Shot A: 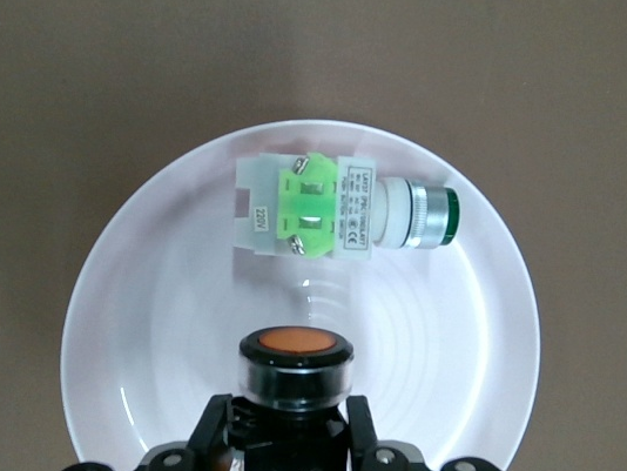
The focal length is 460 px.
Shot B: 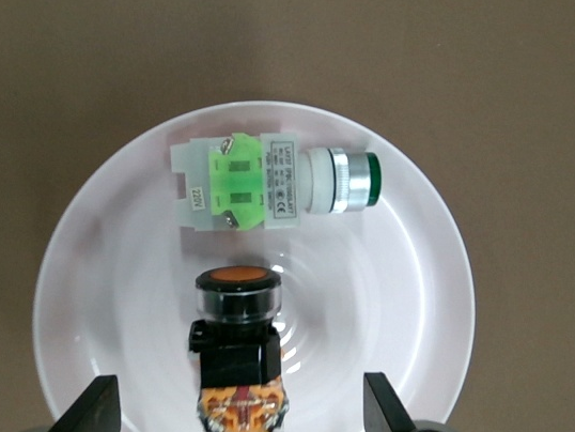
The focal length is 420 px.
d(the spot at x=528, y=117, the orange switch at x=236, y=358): 6.9 in
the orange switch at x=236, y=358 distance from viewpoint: 6.2 in
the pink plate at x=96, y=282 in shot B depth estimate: 6.7 in
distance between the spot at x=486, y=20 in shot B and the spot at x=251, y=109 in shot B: 4.8 in
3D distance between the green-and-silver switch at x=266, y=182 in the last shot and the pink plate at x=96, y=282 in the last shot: 3.3 in
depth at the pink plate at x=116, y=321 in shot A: 6.6 in
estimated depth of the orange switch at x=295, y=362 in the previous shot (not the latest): 4.9 in
